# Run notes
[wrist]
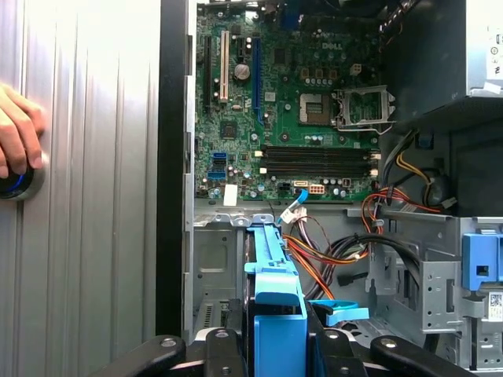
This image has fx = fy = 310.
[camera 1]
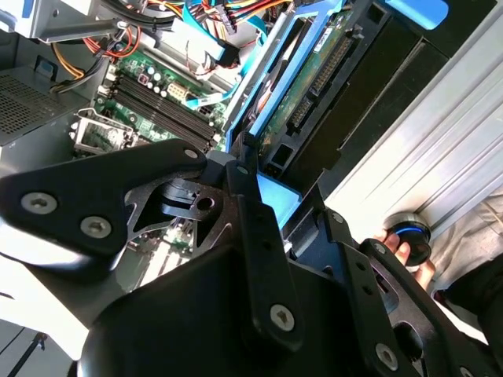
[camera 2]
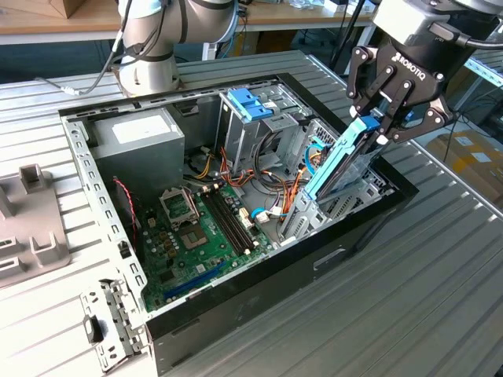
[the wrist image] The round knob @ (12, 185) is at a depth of 14.2 inches.
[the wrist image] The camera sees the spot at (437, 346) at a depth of 11.3 inches.
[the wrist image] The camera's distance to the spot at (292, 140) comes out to 15.8 inches.
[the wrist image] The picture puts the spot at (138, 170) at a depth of 15.9 inches.
